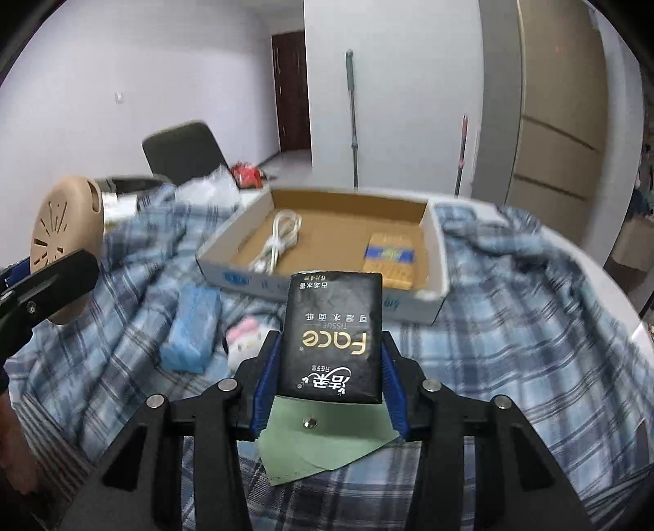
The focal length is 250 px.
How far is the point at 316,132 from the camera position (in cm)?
122.6

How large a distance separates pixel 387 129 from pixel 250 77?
260.4 cm

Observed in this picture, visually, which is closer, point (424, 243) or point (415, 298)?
point (415, 298)

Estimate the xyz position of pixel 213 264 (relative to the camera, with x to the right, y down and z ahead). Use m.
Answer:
(-0.109, -0.008, 0.228)

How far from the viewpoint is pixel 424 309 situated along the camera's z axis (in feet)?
0.64

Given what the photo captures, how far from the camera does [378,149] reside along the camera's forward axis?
1.23m

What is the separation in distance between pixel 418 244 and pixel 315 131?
1199 mm

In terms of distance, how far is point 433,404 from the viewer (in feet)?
0.22

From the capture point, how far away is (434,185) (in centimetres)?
127.6

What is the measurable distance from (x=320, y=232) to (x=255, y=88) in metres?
3.51

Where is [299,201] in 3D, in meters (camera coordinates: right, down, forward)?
(-0.039, -0.107, 0.362)

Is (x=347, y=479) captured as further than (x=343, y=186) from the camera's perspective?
No

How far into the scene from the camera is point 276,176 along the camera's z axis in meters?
2.90

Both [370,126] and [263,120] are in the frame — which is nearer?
[370,126]

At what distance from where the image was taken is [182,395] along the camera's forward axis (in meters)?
0.16

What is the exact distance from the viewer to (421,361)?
0.596ft

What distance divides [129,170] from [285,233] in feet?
5.79
